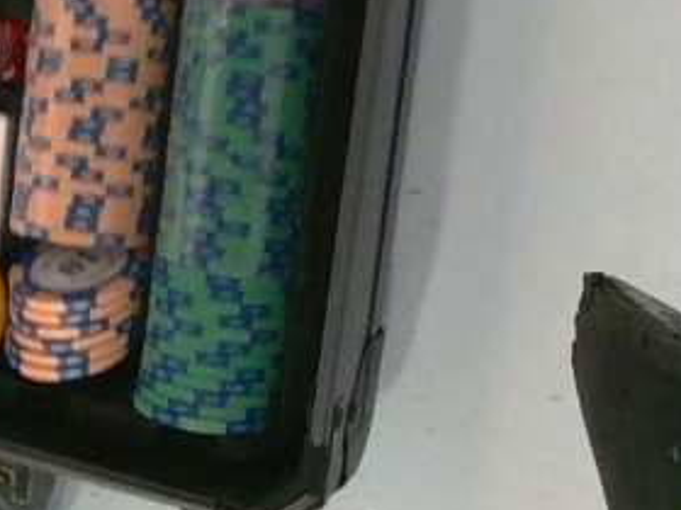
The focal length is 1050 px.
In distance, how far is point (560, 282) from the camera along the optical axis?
285 millimetres

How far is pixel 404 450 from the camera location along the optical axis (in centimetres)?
30.3

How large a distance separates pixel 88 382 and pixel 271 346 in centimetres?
5.6

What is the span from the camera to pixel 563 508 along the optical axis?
0.292 metres

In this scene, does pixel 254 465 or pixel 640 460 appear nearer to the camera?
pixel 640 460

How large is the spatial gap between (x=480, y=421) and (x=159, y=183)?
4.33 inches

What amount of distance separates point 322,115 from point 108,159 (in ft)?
0.191

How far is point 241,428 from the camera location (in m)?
0.278

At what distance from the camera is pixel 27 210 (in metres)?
0.276

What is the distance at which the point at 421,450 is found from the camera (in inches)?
11.87

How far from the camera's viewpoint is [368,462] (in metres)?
0.306

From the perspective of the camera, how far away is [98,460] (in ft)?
0.933

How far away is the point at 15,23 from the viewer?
0.285 m

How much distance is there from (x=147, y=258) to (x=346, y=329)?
2.39 inches

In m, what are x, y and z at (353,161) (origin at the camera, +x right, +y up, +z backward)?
(0.003, 0.024, -0.260)

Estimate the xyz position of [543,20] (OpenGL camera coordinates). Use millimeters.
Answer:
(53, 62, -276)

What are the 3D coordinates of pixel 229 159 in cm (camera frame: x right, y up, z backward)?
(-2.9, 2.5, -26.3)

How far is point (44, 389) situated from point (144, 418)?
0.031m

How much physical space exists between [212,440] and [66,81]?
0.103 meters
